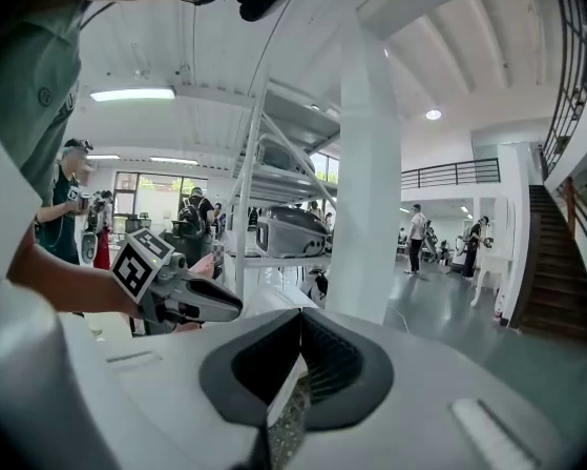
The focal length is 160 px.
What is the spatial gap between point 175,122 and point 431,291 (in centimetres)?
551.9

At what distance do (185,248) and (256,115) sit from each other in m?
1.633

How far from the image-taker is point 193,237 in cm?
170.0

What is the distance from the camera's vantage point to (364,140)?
62.4cm

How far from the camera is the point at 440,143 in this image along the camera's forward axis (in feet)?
12.687

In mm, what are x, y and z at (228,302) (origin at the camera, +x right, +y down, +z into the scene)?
(-102, 105, 230)

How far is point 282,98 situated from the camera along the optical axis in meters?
0.699

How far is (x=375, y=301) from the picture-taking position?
0.716m

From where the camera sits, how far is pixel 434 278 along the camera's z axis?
2.660m

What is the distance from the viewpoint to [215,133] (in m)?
2.836

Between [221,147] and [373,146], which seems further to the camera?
[221,147]

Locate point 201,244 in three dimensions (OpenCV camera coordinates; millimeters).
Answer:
(-1113, 115, 1781)

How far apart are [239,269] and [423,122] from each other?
7.209 meters

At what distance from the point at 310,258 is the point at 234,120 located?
290.1cm

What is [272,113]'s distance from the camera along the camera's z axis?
0.838m

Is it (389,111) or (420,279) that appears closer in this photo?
(389,111)

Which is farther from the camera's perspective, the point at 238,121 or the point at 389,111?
the point at 238,121

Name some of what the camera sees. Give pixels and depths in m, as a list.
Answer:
- white pillar (376, 178): 0.647 m
